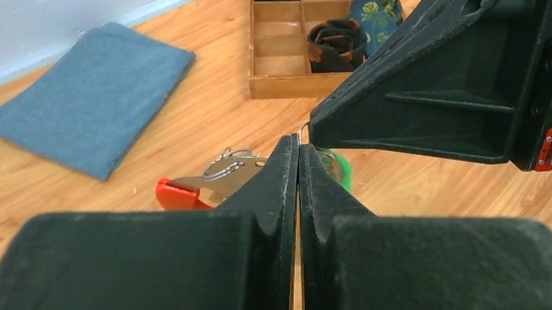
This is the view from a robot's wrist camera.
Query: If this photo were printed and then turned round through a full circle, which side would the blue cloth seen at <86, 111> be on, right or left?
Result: left
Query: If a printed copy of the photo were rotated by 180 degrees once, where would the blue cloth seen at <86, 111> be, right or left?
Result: right
